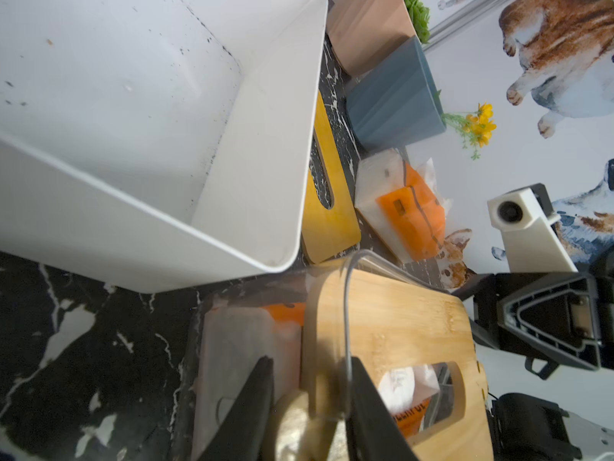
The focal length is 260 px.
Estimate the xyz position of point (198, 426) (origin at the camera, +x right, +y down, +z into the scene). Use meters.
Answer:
(-0.052, 0.088, 0.126)

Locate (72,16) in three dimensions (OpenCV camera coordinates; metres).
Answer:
(-0.122, -0.104, 0.133)

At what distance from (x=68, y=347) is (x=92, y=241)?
62 mm

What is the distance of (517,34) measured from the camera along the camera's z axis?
583 millimetres

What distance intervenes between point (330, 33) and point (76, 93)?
0.406 meters

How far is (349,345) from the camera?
3.65 inches

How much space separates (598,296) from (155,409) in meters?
0.333

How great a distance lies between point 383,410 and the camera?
70 mm

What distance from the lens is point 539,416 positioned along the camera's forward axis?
0.372m

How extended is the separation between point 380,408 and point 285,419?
0.086 feet

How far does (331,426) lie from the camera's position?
82 mm

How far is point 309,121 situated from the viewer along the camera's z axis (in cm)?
13.2

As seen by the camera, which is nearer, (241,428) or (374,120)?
(241,428)

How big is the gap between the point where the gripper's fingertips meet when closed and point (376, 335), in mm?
33

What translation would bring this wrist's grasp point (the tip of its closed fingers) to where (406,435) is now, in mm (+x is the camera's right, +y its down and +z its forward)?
(48, 46, 32)

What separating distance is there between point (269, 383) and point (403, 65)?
0.389 m

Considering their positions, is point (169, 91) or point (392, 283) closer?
point (392, 283)

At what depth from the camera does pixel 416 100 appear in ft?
1.114

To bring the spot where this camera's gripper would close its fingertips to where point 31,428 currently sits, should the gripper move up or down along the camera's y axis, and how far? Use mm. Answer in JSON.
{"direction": "down", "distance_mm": 19}

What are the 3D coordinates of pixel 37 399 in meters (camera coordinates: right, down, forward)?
(-0.101, 0.059, 0.099)

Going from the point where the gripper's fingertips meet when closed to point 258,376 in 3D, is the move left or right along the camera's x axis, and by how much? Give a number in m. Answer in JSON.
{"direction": "left", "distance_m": 0.017}

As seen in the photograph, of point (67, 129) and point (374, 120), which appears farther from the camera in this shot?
point (374, 120)

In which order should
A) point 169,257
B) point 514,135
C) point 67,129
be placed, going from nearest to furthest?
point 169,257
point 67,129
point 514,135

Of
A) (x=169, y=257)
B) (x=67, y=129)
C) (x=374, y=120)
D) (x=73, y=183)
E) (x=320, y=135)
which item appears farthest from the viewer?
(x=374, y=120)

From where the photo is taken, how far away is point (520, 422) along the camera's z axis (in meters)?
0.372

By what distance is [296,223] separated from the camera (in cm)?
10.5
